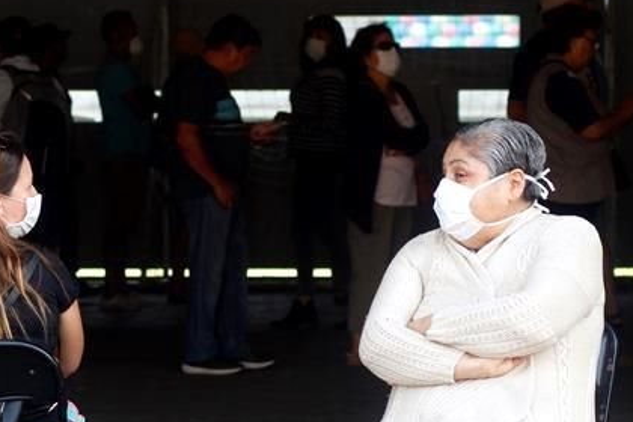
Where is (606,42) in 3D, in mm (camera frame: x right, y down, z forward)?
(2117, -1225, 18624)

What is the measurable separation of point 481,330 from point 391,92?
6922mm

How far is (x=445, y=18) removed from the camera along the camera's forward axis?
1869cm

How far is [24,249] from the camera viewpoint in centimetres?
591

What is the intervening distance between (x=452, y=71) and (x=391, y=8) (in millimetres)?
655

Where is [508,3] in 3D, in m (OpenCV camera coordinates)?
(1.41, -1.52, 18.67)

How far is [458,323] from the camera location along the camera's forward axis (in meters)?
5.59

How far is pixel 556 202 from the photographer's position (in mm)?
11704

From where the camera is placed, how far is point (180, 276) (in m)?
17.6

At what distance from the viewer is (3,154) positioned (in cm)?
596

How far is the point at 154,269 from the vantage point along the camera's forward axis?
18.5 meters

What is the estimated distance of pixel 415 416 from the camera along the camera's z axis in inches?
222

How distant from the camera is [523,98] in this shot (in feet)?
38.7

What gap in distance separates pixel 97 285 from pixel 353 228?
629cm

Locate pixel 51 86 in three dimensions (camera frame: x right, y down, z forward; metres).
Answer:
(-1.32, -0.62, 12.63)

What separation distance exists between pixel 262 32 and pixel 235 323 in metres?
6.07

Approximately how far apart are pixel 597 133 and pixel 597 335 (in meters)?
5.95

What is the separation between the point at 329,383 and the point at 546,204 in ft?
5.17
